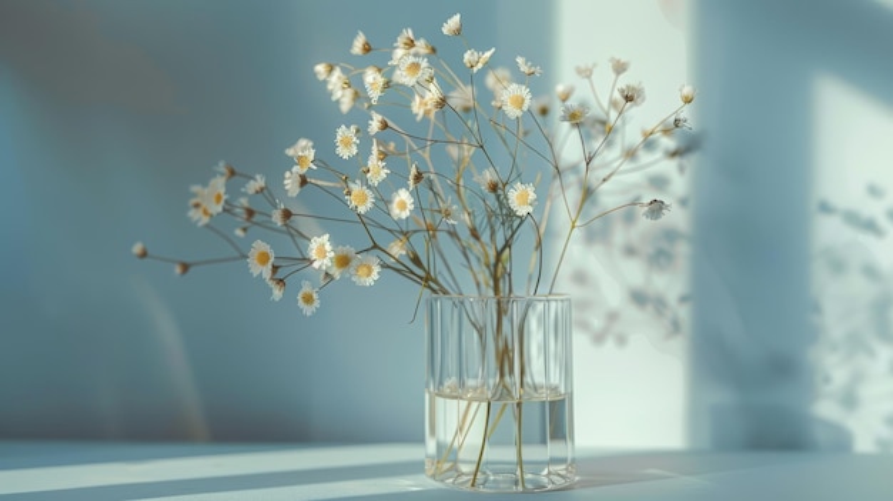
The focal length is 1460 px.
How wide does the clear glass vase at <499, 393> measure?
8.9 cm
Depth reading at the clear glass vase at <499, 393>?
88.2 cm
